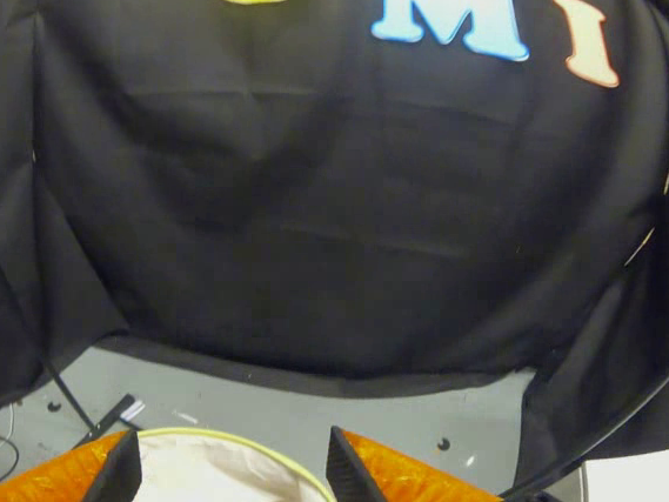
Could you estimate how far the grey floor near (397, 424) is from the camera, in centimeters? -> Approx. 84.2 cm.
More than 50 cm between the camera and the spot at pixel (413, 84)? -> Yes.
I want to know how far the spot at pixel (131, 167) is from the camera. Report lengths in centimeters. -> Approx. 72.7 cm.
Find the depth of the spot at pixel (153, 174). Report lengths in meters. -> Approx. 0.736 m.
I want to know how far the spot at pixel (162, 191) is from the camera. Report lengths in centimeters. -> Approx. 75.4 cm.
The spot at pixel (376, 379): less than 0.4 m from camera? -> No.
